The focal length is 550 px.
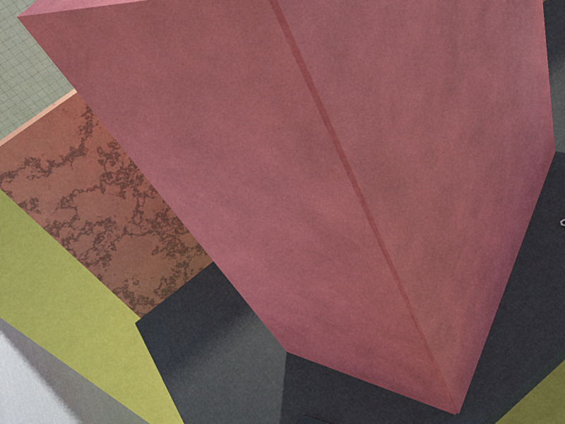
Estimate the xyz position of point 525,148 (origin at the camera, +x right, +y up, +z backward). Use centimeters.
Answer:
(35.3, 9.2, -80.8)

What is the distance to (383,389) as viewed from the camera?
80.6 cm

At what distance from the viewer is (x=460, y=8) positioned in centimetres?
54.7

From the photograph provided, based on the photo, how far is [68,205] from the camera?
3.369 ft

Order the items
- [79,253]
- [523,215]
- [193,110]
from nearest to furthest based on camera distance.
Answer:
[193,110]
[523,215]
[79,253]

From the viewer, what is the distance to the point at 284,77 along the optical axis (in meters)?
0.377

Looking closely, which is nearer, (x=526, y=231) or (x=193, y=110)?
(x=193, y=110)

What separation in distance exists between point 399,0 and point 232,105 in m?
0.160

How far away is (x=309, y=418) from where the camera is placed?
81.2 cm

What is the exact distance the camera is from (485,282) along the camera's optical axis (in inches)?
29.53

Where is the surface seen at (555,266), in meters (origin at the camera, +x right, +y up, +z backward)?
(0.406, -0.081, -0.825)

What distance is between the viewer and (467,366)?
2.436 ft

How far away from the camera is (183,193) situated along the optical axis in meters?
0.615

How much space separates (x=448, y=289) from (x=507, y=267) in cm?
23.8

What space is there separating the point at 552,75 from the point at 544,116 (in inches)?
10.80

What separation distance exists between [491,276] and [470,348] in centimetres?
10.3

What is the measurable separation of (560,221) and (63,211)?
0.855 m

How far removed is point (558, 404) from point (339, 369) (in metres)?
0.818

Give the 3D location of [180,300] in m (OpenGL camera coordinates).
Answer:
(-0.200, -0.174, -1.088)

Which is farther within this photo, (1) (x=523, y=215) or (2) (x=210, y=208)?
(1) (x=523, y=215)

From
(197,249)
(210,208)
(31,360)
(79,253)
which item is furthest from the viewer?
(197,249)

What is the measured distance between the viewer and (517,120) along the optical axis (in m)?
0.756

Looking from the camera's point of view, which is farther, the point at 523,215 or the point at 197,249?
the point at 197,249
